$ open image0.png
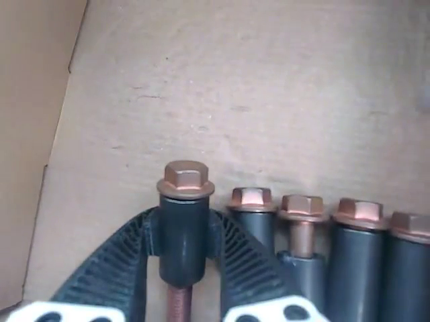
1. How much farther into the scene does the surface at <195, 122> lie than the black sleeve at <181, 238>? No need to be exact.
Approximately 5 cm.
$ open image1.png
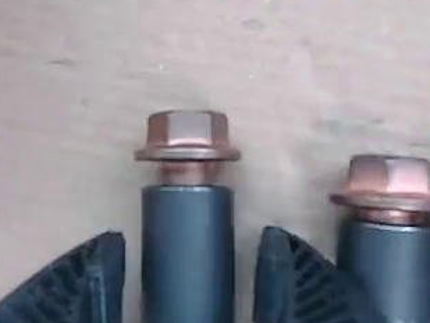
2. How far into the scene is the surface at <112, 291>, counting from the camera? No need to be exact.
It's about 12 cm away.
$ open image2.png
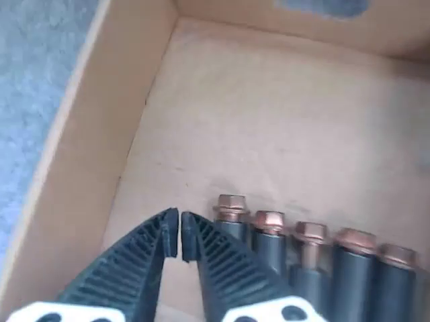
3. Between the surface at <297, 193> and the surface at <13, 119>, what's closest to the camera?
the surface at <297, 193>
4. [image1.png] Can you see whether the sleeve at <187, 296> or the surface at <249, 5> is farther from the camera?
The more distant is the surface at <249, 5>.
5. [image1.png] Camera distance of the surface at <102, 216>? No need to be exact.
Close to 15 cm.
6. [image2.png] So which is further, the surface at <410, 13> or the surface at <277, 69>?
The surface at <277, 69>, by depth.
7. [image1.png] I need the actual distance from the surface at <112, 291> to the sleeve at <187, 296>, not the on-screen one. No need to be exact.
I get 2 cm.
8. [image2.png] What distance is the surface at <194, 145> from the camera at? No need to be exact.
That's 20 cm.
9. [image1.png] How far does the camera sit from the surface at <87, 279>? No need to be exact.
Its depth is about 11 cm.
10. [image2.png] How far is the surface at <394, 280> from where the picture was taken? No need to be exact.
It's about 15 cm away.
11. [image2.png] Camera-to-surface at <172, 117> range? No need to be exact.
Roughly 21 cm from the viewpoint.
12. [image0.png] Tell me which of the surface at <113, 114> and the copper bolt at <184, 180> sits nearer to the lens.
The copper bolt at <184, 180> is nearer the lens.
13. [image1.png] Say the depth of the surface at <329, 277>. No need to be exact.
Approximately 11 cm.
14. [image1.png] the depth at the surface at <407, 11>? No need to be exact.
14 cm or so.
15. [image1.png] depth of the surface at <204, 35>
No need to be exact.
About 15 cm from the camera.
